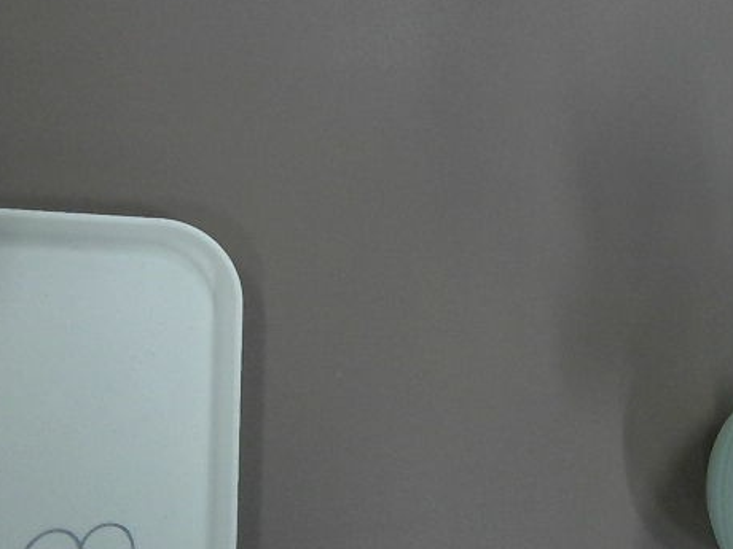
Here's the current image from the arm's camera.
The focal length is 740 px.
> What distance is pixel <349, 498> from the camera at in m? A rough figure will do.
roughly 0.34 m
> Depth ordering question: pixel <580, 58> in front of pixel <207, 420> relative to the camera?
no
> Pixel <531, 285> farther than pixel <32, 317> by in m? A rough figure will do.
roughly 0.09 m
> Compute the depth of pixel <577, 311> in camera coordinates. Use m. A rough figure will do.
roughly 0.39 m
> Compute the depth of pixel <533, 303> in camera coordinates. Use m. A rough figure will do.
roughly 0.38 m
